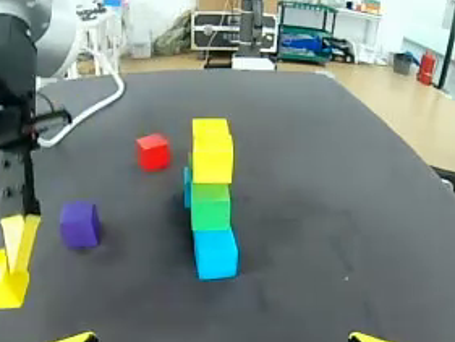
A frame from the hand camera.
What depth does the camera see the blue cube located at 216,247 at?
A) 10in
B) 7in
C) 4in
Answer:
A) 10in
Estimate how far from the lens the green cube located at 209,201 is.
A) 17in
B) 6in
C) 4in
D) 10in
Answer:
D) 10in
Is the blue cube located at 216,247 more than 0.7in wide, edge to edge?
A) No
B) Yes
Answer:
B) Yes
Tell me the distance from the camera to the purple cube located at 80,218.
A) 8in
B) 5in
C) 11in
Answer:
C) 11in
